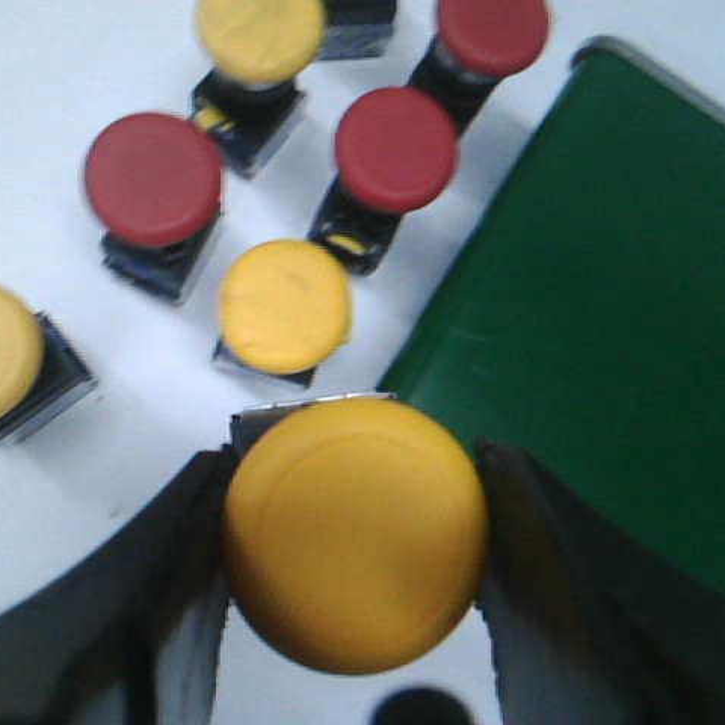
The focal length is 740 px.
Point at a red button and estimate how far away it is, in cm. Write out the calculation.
Location: (151, 172)
Edges: (85, 179), (221, 179)
Size in pixels = 221 - 85 = 136 px
Physical size ≈ 3.7 cm
Distance from the camera = focal length · physical size / size in pixels = 740 · 3.7 / 136 = 20.1 cm
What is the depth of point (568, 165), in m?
0.235
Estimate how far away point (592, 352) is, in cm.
22.6
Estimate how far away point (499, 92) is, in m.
0.310
